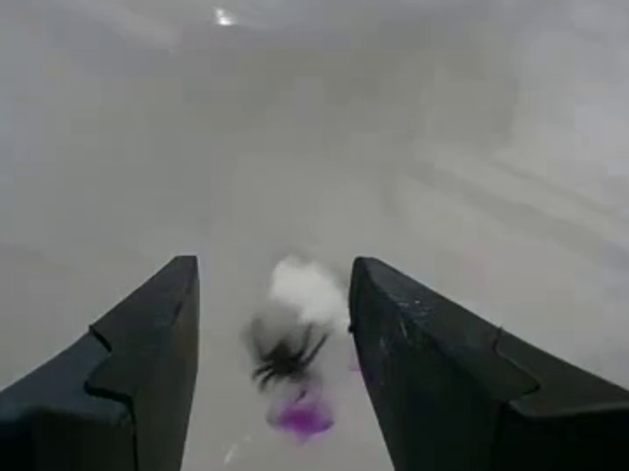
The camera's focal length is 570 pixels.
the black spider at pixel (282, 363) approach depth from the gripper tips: 8 cm
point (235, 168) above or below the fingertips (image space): above
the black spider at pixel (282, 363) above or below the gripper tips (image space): below
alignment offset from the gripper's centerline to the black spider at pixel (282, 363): right 1 cm; down 8 cm
